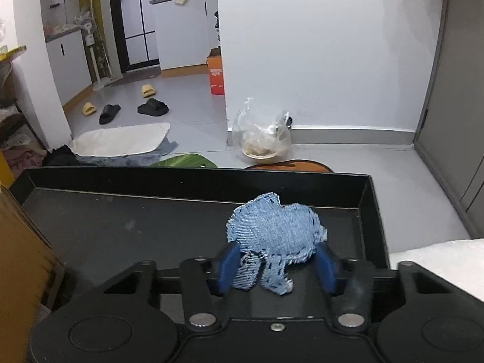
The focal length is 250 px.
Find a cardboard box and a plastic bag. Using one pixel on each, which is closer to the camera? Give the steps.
Cardboard box: at (215, 89), depth ~ 156.0 cm
Plastic bag: at (260, 133), depth ~ 93.3 cm
Depths: 93.3 < 156.0
Closer to the camera: plastic bag
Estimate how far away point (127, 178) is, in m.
0.197
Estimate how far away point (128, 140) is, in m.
1.173
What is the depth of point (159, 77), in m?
2.005
